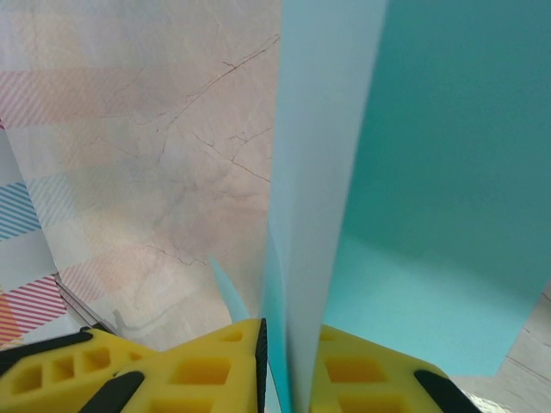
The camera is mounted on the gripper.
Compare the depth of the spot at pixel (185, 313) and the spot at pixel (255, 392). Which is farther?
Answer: The spot at pixel (185, 313) is the farther one.
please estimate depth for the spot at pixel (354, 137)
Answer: Looks like 10.6 cm.
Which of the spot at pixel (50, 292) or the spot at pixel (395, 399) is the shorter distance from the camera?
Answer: The spot at pixel (395, 399), it seems.
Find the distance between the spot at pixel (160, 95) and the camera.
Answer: Roughly 17.8 cm from the viewpoint.
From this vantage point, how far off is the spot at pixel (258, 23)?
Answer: The depth is 11.9 cm.
